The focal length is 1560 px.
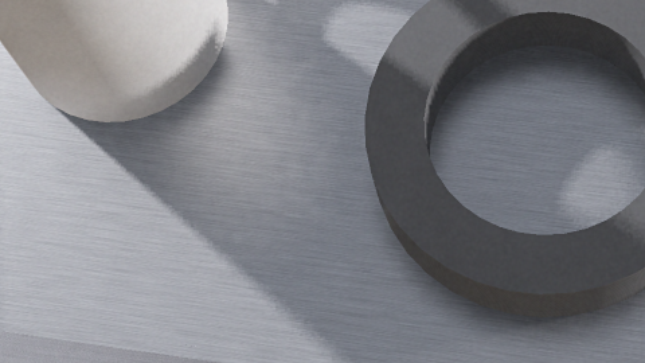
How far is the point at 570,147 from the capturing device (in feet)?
1.65

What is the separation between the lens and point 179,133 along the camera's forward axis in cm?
52.4

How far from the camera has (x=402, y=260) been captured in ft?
1.63

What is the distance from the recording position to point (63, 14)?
1.505 ft

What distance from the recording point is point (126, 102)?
51.7 centimetres

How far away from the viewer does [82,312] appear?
0.51 m

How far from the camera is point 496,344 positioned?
482 millimetres

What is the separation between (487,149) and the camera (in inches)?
19.96

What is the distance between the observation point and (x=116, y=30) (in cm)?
47.4
